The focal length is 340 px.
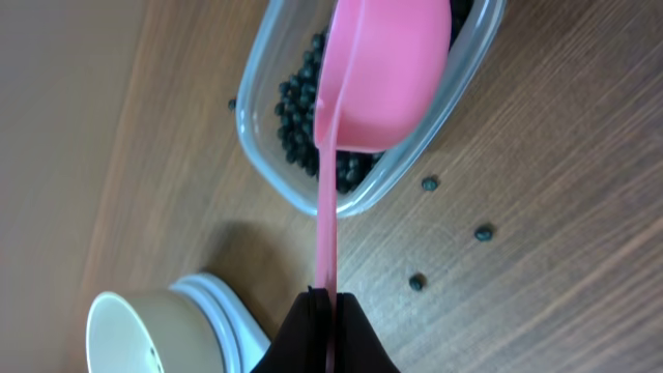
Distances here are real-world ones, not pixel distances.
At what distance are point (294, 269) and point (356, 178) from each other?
0.461 ft

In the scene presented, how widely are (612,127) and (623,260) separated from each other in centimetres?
6.8

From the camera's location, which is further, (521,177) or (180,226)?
(180,226)

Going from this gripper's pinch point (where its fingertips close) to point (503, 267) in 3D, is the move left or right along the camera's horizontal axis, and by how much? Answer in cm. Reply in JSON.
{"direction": "right", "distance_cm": 10.6}

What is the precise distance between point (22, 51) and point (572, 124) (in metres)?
0.511

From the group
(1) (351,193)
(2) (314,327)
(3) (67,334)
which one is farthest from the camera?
(3) (67,334)

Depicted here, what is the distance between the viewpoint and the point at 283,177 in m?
0.207

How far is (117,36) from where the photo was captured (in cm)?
41.6

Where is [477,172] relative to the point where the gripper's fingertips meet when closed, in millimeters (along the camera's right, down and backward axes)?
(92, -43, -112)

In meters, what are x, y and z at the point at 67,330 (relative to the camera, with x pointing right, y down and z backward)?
(-0.540, 0.299, -0.690)

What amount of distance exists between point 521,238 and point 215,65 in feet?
1.026

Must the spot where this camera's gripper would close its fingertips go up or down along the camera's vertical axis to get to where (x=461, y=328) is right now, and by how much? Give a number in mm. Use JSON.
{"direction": "down", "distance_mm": 59}

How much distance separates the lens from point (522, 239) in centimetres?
19.5

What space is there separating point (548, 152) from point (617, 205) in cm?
4.1

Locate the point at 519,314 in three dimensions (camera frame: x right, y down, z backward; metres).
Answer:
(0.114, 0.077, -0.199)

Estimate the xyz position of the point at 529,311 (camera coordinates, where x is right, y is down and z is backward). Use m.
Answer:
(0.119, 0.074, -0.195)

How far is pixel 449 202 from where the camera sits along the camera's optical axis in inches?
8.59

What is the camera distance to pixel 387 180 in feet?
0.548

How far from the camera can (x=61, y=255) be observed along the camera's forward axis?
56.3 centimetres

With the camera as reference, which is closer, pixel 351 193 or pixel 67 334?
pixel 351 193

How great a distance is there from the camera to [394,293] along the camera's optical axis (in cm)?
24.6

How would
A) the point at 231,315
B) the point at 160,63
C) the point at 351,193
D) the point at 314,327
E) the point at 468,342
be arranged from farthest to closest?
the point at 160,63 > the point at 231,315 > the point at 468,342 > the point at 351,193 > the point at 314,327

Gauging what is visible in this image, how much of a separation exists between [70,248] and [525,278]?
2.194 ft

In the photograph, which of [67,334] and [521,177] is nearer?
[521,177]

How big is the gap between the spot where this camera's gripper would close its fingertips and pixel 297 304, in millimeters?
16

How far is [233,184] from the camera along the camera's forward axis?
343mm

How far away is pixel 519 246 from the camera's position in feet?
0.643
